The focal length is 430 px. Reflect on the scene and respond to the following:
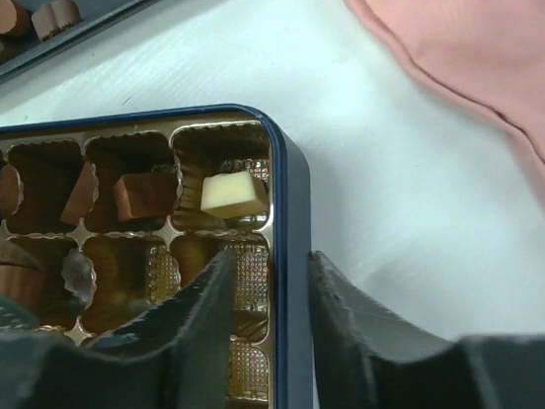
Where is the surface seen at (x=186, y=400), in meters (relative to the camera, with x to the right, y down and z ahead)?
(-0.012, 0.028, 0.060)

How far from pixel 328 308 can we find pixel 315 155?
0.129 m

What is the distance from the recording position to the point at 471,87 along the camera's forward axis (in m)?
0.175

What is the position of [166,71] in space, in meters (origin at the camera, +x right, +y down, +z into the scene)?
(-0.059, -0.074, 0.239)

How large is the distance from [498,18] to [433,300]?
0.123 m

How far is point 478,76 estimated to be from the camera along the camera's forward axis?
0.578 ft

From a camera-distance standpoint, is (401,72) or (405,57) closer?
(405,57)

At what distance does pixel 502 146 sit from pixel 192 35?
0.553ft

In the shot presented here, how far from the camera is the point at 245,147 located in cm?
19.2

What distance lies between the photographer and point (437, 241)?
194mm

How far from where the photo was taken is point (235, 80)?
0.228 metres

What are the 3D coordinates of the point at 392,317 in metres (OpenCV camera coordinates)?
(0.025, 0.024, 0.088)

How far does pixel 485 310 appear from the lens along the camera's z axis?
186mm

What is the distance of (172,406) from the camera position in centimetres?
5.4

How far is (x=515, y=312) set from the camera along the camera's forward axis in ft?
0.599

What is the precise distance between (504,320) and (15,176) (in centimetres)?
24.9

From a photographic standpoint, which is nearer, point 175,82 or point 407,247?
point 407,247

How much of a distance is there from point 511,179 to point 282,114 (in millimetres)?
111

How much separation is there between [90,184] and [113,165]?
0.024 m

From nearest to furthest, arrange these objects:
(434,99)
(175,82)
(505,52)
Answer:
(505,52)
(434,99)
(175,82)

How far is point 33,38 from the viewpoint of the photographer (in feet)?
0.858

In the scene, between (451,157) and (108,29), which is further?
(108,29)

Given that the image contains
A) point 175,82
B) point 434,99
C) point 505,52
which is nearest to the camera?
point 505,52
